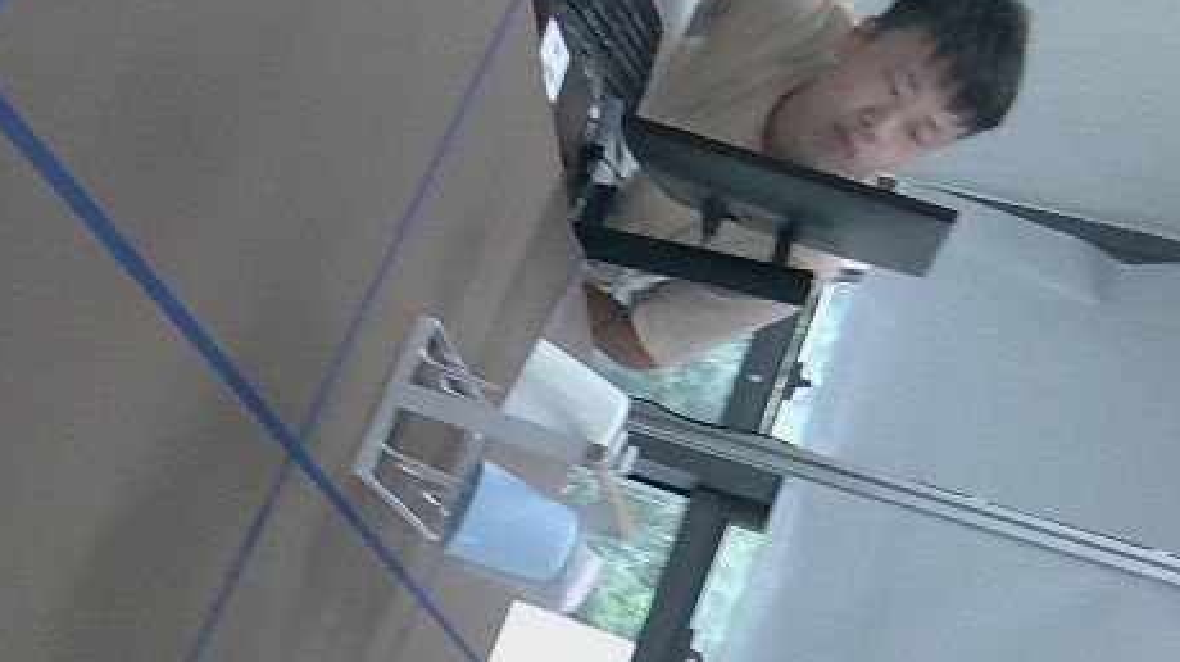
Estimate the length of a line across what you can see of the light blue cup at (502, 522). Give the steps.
Physical size ~ 8.9 cm
Endpoints: (461, 505), (572, 552)
Size in the image = sqrt((572 - 461)**2 + (552 - 505)**2) = 121 px
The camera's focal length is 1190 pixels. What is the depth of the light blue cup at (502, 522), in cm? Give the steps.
Distance = focal length * physical size / size in the image = 1190 * 8.9 / 121 = 87.5 cm
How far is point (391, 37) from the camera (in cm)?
63.6
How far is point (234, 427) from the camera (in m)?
0.60
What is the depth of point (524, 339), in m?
0.92
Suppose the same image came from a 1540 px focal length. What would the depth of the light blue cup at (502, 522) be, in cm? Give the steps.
Distance = focal length * physical size / size in the image = 1540 * 8.9 / 121 = 113.3 cm
